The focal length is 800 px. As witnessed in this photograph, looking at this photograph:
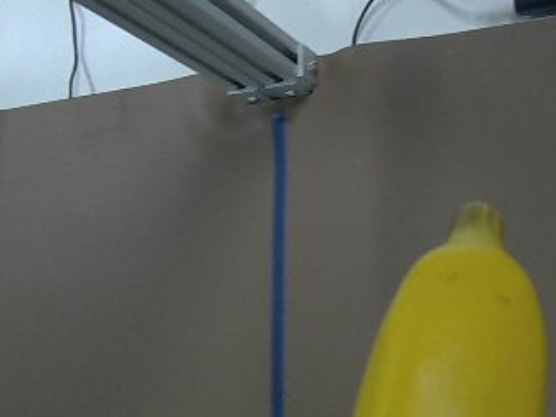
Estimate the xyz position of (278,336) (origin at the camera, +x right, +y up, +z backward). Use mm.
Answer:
(1, -92, -578)

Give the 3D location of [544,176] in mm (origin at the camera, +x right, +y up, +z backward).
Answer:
(170, 21, -501)

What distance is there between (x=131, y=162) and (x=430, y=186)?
26.6cm

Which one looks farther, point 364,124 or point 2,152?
point 2,152

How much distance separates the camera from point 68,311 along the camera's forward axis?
2.246ft

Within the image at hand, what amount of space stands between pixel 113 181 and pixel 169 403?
0.633ft

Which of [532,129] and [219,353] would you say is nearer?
[532,129]

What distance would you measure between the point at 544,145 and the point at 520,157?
17 millimetres

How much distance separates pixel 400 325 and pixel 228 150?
48.6cm

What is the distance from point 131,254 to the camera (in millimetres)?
661

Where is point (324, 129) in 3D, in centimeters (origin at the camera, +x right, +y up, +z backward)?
(3.4, 5.8, -58.9)

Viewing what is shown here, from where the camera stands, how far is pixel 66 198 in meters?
0.71

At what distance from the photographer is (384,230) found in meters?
0.55

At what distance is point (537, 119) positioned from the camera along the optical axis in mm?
509

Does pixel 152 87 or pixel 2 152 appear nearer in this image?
pixel 152 87

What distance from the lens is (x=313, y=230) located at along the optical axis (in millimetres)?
579

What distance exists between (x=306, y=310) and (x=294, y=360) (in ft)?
0.12

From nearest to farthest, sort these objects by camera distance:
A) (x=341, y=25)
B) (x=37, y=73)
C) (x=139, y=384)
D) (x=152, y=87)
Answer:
(x=139, y=384) < (x=152, y=87) < (x=341, y=25) < (x=37, y=73)

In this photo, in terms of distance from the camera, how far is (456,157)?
1.749 feet

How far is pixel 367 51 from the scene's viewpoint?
22.88 inches

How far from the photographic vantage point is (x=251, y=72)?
570 mm

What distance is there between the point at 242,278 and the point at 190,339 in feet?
0.21

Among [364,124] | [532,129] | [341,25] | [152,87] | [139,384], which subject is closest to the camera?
[532,129]
